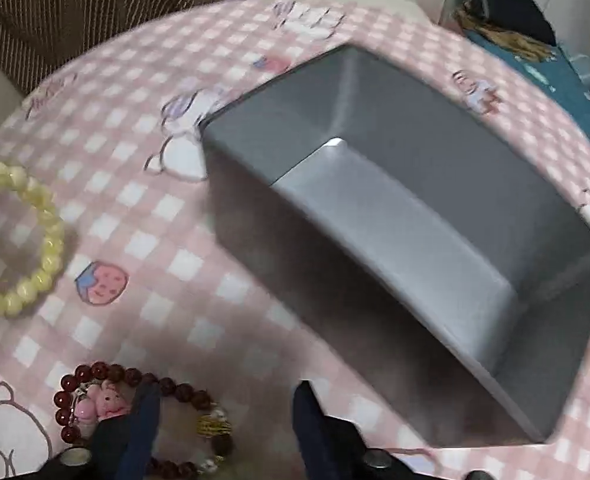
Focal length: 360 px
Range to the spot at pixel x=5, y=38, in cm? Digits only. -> 52.7
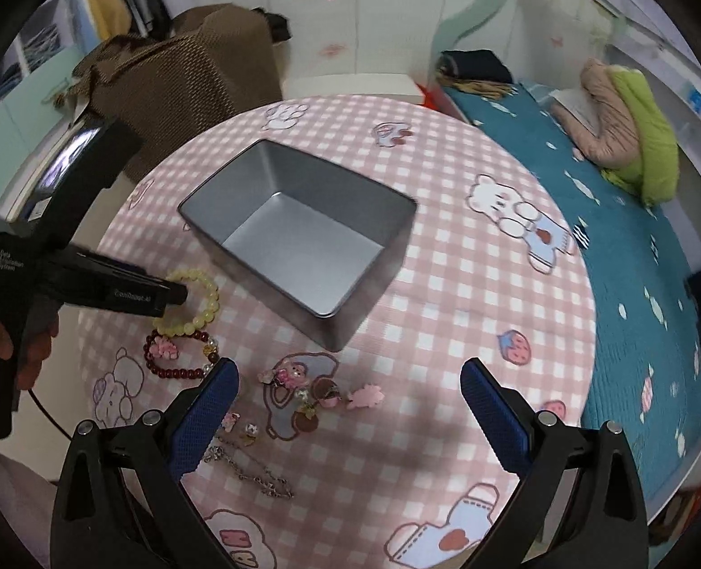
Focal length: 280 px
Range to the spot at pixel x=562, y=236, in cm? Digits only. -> 23.0
